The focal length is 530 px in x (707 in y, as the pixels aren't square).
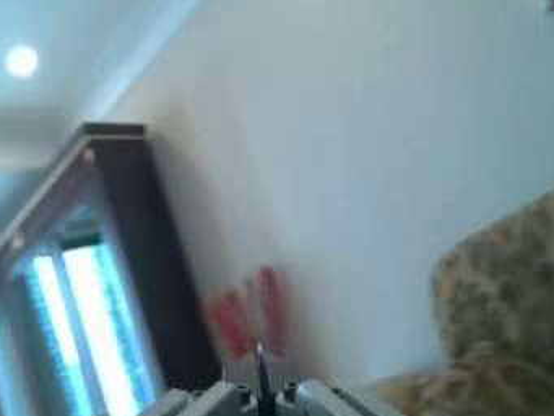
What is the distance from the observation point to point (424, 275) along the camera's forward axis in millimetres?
2109

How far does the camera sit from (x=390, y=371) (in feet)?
7.197

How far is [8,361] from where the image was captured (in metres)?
3.075

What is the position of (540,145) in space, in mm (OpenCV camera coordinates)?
(895, -161, 1893)

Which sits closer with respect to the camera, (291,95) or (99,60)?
(291,95)

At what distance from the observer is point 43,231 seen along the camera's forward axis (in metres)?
2.764

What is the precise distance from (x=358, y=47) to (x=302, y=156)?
42.2cm

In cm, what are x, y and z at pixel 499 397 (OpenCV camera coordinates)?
(53.0, 34.1, 132.1)

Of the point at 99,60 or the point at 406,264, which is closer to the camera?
the point at 406,264

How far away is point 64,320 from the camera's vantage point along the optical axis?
271.9 cm

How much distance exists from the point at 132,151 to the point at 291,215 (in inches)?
35.92

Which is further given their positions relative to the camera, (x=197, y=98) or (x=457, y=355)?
(x=197, y=98)

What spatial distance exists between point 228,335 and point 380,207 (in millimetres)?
784

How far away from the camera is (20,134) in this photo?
3.062m

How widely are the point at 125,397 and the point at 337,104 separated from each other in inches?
56.62

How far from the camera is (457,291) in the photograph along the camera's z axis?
1.764 m

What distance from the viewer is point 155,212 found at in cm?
269.4

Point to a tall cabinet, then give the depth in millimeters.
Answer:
[93,338], 2632 millimeters
